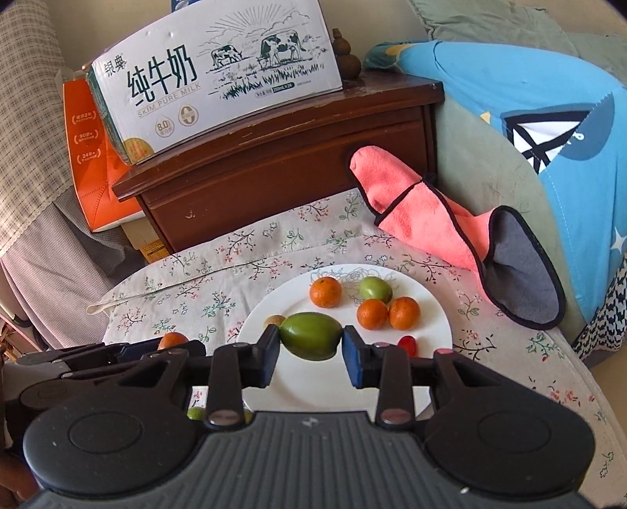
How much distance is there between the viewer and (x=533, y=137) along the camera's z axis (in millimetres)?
187

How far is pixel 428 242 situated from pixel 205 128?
0.34 m

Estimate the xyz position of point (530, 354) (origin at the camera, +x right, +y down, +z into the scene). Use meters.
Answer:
(0.202, 0.083, 0.201)

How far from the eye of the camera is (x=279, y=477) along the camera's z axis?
4.0cm

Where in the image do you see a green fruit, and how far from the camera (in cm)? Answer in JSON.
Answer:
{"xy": [311, 336], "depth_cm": 13.1}

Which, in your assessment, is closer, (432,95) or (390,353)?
(390,353)

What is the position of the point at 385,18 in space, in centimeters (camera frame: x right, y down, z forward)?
(16.9, -54.7, 46.4)

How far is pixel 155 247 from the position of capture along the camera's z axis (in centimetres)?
58.3

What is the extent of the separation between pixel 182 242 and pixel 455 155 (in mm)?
433

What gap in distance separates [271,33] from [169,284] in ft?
1.31

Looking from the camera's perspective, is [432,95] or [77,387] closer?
[77,387]

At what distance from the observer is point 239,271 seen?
0.41 m

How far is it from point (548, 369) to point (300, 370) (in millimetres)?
232

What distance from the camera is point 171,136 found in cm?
37.2

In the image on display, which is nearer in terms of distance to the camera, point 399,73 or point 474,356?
point 474,356

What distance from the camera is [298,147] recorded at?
0.37 meters

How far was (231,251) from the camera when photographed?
0.41 metres

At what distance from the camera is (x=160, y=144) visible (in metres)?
0.38
